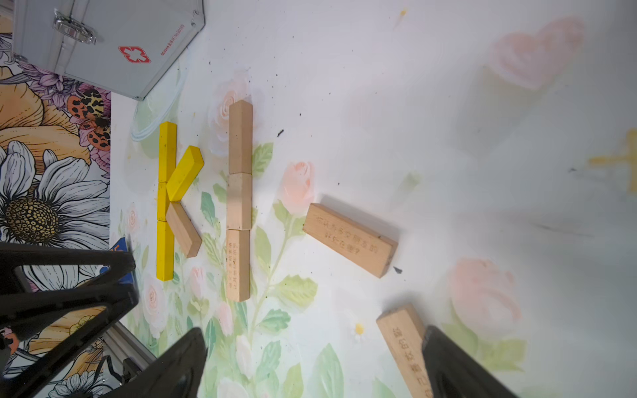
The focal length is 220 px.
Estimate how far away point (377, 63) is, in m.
0.174
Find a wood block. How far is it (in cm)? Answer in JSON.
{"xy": [370, 249], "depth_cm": 16.2}
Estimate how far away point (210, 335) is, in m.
0.308
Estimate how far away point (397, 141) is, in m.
0.165
